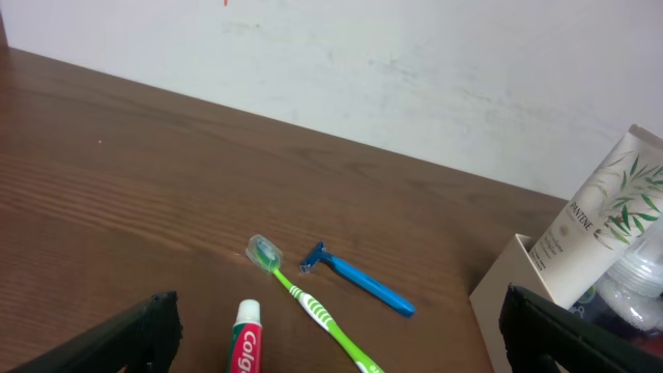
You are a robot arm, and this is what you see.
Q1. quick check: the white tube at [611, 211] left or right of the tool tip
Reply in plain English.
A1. Right.

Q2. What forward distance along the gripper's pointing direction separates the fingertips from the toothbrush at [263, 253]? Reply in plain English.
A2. About 0.185 m, forward only.

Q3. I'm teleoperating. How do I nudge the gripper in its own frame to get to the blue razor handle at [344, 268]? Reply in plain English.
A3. The gripper should go 0.010 m right, 0.142 m down and 0.188 m forward.

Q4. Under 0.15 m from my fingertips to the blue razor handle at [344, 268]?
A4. no

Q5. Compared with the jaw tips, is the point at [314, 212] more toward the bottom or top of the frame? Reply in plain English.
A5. The point at [314, 212] is closer to the top edge than the jaw tips.

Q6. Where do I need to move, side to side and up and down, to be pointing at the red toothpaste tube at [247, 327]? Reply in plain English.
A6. You'd go 0.062 m left and 0.123 m down.

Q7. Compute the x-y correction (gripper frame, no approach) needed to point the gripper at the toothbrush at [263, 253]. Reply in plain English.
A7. In the tool frame, pointing the fingers straight at the toothbrush at [263, 253] calls for a shift of 0.066 m left and 0.121 m down.

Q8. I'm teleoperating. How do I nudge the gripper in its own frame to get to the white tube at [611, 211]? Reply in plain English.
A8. The hand-frame displacement from the fingertips to the white tube at [611, 211] is 0.202 m right, 0.050 m down and 0.140 m forward.

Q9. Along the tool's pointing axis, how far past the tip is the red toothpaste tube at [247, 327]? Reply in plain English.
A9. Still 0.100 m.

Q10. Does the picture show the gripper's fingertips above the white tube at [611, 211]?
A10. No.

